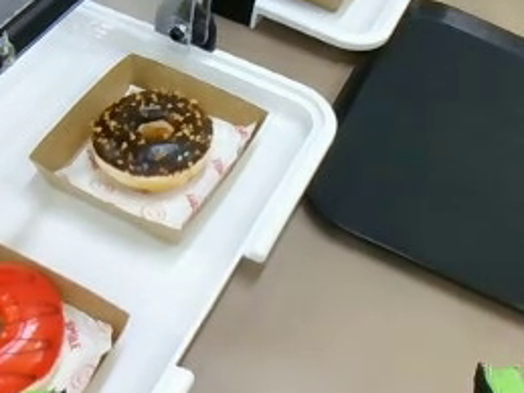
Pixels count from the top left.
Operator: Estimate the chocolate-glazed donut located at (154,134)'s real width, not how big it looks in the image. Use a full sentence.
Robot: The chocolate-glazed donut located at (154,134) measures 8.9 cm across.
